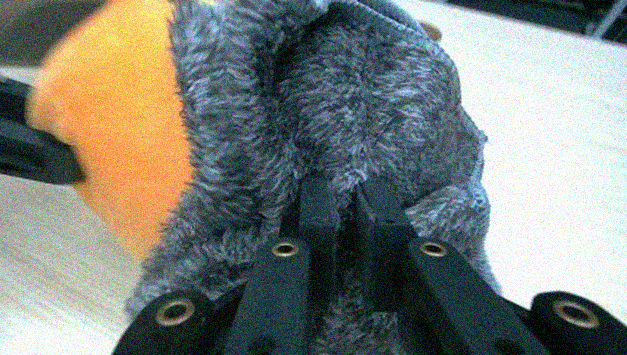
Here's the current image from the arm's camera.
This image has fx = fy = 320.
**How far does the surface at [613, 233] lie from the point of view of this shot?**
~212 millimeters

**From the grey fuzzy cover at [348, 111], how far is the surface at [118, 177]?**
~98 millimeters

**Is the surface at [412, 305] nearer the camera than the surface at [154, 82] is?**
yes

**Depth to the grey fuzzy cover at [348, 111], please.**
~106 millimeters

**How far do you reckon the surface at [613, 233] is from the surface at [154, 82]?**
~285 millimeters

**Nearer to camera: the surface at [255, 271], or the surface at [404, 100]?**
the surface at [255, 271]

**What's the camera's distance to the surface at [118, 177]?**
~133 millimeters

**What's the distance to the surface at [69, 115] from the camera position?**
~128 millimeters

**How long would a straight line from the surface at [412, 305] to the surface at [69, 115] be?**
~142 millimeters

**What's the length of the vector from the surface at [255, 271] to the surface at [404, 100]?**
~80 millimeters

